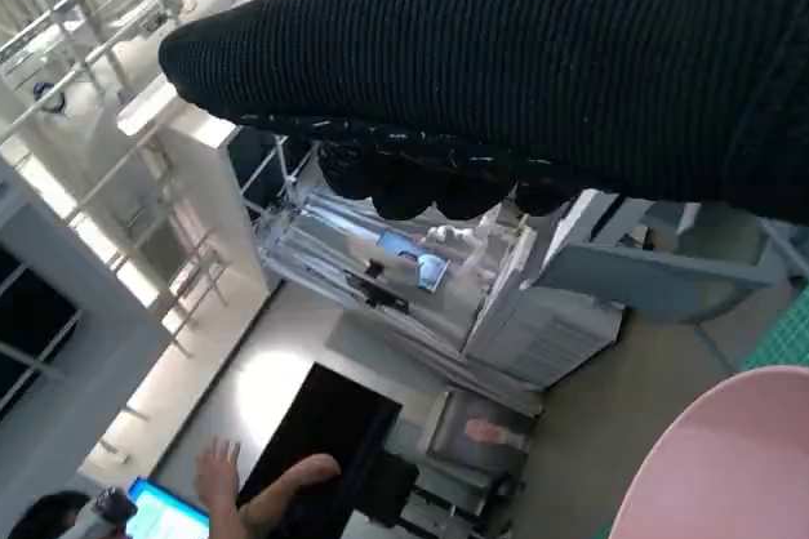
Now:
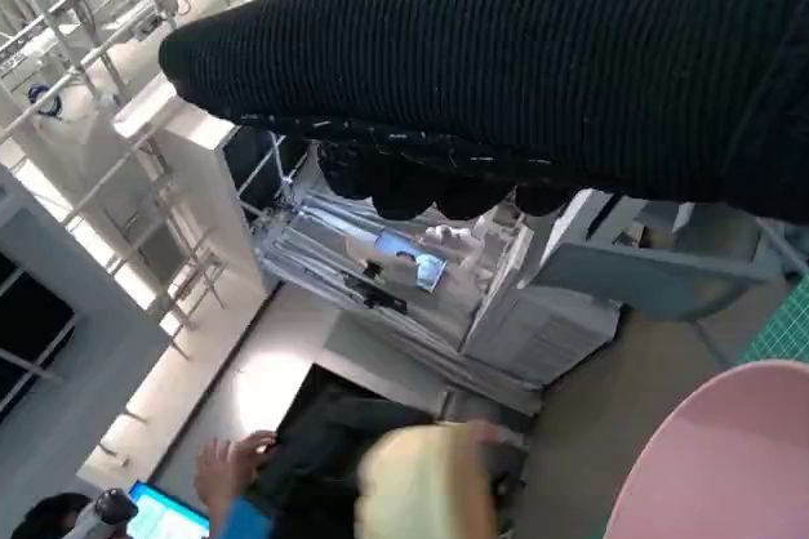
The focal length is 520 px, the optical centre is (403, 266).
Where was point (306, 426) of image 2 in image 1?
moved
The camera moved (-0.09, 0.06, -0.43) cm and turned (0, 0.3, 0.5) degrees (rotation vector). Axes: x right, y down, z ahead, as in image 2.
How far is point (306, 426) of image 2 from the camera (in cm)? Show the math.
Match in image 1: it moved, so can't triangulate
Depth by eye ≈ 23.0 cm
